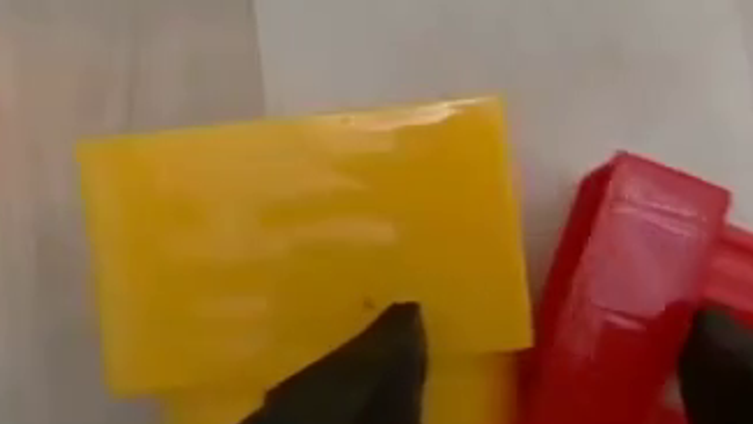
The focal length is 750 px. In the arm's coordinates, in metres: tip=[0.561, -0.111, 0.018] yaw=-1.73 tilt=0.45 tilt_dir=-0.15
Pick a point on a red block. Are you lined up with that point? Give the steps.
Red block: at (605, 383)
Going straight down, the gripper lands at: (550, 338)
Error right in the picture ≈ 0.007 m
Error up in the picture ≈ -0.005 m
Picture right, in the arm's axes = (cos(yaw), sin(yaw)) = (cos(-1.73), sin(-1.73)) = (-0.159, -0.987)
Picture up, in the arm's axes = (-sin(yaw), cos(yaw)) = (0.987, -0.159)
Move = error right · picture right + error up · picture up = 0.007 · (-0.159, -0.987) + (-0.005) · (0.987, -0.159) = (-0.006, -0.006) m
Goal = tip + move = (0.561, -0.111) + (-0.006, -0.006) = (0.555, -0.117) m
Distance to move = √((-0.006)² + (-0.006)²) = 0.008 m
Lined up (within 0.02 m)? 0.008 < 0.02, so yes
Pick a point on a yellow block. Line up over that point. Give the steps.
Yellow block: at (304, 244)
Going straight down, the gripper lands at: (550, 338)
Error right in the picture ≈ -0.031 m
Error up in the picture ≈ 0.013 m
Picture right, in the arm's axes = (cos(yaw), sin(yaw)) = (cos(-1.73), sin(-1.73)) = (-0.159, -0.987)
Picture up, in the arm's axes = (-sin(yaw), cos(yaw)) = (0.987, -0.159)
Move = error right · picture right + error up · picture up = -0.031 · (-0.159, -0.987) + 0.013 · (0.987, -0.159) = (0.018, 0.029) m
Goal = tip + move = (0.561, -0.111) + (0.018, 0.029) = (0.579, -0.082) m
Distance to move = √(0.018² + 0.029²) = 0.034 m
Lined up already (within 0.02 m)? 0.034 ≥ 0.02, so no
